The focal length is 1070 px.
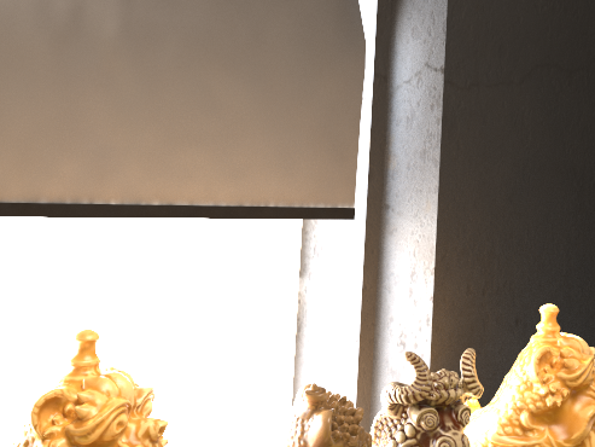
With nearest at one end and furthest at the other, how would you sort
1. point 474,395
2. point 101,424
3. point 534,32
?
point 101,424, point 474,395, point 534,32

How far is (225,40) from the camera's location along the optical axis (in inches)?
98.5

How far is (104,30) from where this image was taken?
2321 mm

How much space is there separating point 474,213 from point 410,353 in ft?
2.35

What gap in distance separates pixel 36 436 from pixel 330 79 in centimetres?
134

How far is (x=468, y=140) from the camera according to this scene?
2.70 metres

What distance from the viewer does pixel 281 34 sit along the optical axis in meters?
2.59

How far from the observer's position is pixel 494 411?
2.32m

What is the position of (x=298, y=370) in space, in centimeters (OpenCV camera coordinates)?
(0, 40, 305)

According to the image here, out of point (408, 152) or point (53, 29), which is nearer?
point (53, 29)

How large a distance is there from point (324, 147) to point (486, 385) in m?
0.73

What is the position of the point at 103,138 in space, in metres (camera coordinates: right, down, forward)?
(-0.43, -0.19, 2.36)

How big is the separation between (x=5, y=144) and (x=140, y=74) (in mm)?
348

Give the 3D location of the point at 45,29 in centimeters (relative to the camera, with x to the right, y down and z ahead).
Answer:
(-54, -41, 224)

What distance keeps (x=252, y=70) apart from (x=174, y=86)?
22 centimetres

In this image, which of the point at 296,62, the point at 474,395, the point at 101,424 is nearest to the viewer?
the point at 101,424

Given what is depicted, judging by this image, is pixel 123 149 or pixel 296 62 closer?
pixel 123 149

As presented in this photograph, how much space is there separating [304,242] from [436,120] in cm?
58

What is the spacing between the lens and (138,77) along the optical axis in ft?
7.82

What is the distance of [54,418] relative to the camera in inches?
65.0

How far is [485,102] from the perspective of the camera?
8.92 feet

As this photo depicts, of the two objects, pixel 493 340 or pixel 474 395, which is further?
pixel 493 340

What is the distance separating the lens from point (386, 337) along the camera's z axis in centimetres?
282
